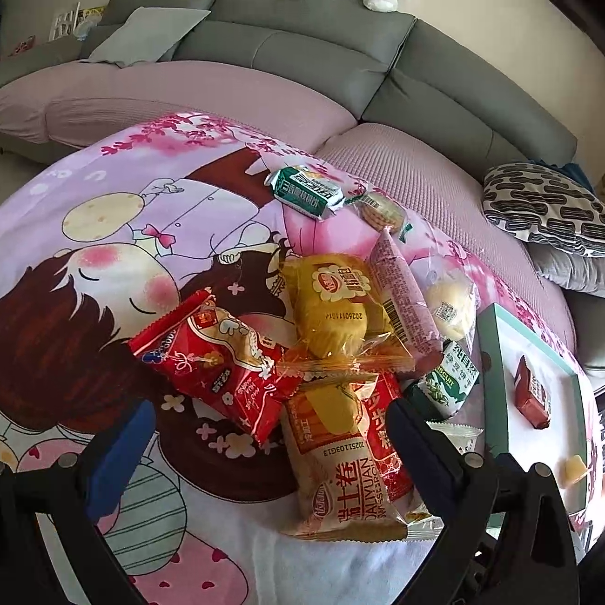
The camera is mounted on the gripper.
Query: To tow the red crinkled packet @ x=211, y=356 toward the nearer side edge of the picture, do you pull it left?
Result: yes
Query: Of the green snack packet @ x=304, y=190 and the red crinkled packet @ x=211, y=356, how many sit further left in the photo than the red crinkled packet @ x=211, y=356: none or one?
Result: none
Query: Suppose a sound pulse were emitted from the camera. Which would it hit sooner, the red crinkled packet @ x=211, y=356 or the green snack packet @ x=304, y=190?
Result: the red crinkled packet
